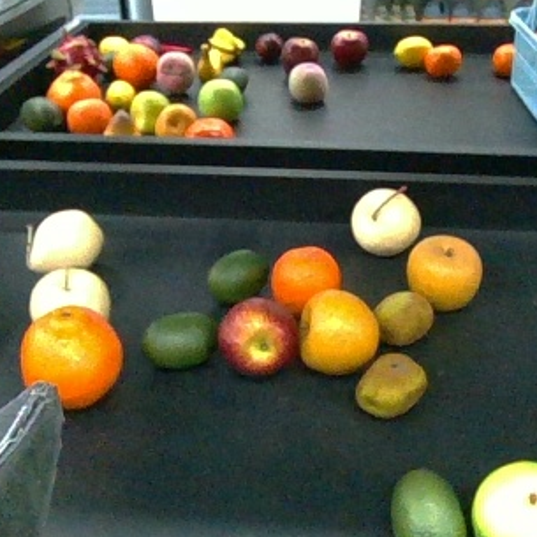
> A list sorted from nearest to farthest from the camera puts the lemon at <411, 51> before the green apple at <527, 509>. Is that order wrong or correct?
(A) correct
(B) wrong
(B)
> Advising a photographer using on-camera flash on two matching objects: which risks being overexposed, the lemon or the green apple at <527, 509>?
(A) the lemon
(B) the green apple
(B)
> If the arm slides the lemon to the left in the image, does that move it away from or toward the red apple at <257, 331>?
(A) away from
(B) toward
(B)
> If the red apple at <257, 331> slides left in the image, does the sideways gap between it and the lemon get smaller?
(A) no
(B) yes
(A)
